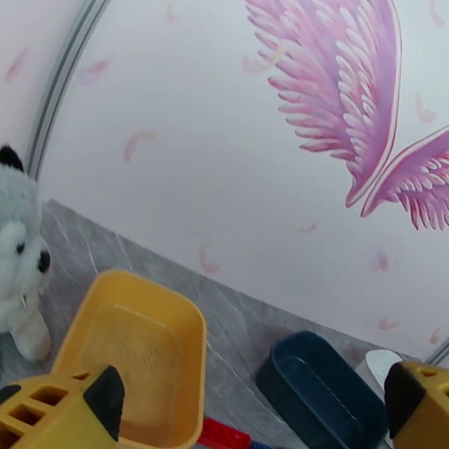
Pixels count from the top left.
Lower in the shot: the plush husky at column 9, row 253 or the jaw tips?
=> the jaw tips
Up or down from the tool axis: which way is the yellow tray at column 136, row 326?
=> down
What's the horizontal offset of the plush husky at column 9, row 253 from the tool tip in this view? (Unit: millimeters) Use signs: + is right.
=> -190
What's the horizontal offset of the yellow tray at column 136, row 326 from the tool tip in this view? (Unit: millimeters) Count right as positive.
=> -173
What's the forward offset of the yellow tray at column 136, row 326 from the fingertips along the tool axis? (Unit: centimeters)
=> 24.5
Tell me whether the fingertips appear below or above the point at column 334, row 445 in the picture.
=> above
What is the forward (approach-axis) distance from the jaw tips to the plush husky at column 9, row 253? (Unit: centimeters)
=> 9.3
